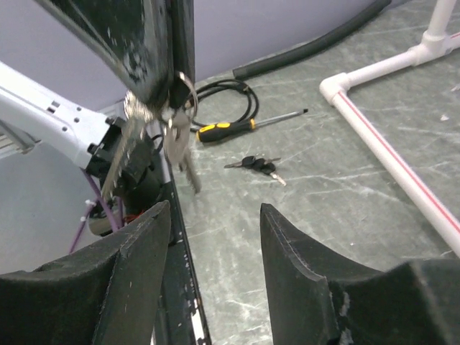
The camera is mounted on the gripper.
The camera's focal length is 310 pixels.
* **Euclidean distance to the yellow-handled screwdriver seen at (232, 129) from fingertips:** 40.5 centimeters
